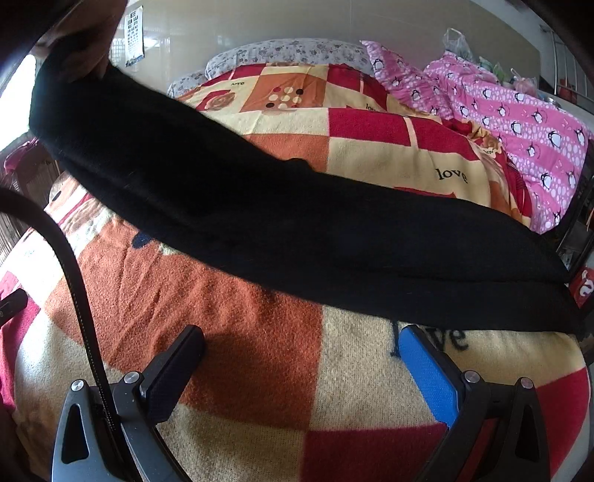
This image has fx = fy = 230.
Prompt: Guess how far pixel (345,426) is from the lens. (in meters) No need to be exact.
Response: 0.08 m

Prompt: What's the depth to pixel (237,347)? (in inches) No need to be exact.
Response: 4 in

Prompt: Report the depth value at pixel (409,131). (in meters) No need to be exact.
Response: 0.29 m

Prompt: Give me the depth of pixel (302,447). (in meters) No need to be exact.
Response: 0.07 m

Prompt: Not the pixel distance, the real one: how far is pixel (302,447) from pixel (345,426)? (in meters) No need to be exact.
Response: 0.02 m

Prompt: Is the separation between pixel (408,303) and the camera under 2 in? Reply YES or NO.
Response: NO

